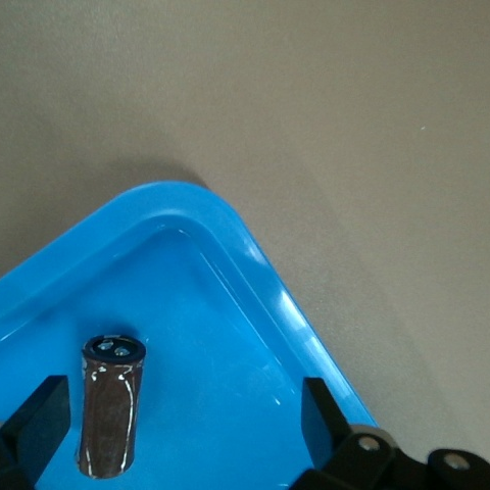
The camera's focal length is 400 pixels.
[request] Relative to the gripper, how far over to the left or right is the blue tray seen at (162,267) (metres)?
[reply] Left: 0.013 m.
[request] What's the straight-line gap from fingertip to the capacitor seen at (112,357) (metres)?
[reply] Approx. 0.039 m.
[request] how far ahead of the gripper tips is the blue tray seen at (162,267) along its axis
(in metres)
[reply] Approx. 0.033 m.
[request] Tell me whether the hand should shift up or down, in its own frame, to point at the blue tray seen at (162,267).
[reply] Up.
